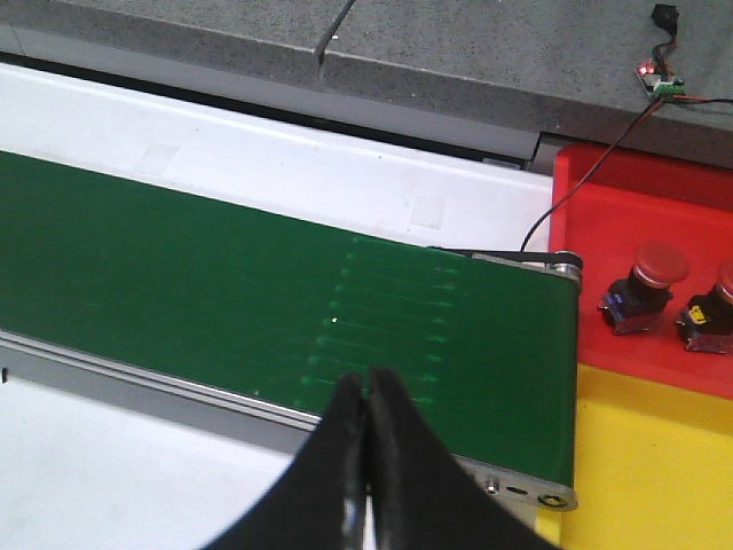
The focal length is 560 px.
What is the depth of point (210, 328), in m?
0.365
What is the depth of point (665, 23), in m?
0.564
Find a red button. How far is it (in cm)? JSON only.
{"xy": [660, 262], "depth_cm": 40.2}
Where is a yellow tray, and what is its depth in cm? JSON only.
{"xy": [653, 441], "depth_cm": 39.3}
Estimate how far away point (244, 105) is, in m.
0.620
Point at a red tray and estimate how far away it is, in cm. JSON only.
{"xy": [643, 197], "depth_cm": 54.6}
